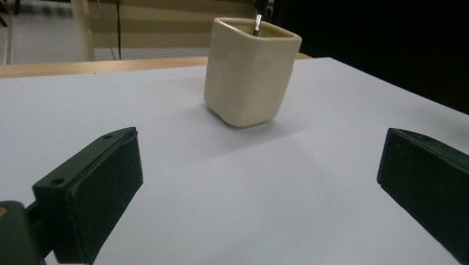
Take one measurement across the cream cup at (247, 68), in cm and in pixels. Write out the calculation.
True size ≈ 9.8 cm
Endpoints: (208, 57), (288, 81)
Size in the image = √((288 - 208)² + (81 - 57)²) = 84 px
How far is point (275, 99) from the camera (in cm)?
29.1
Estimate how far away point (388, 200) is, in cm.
23.6
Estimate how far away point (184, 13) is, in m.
1.572
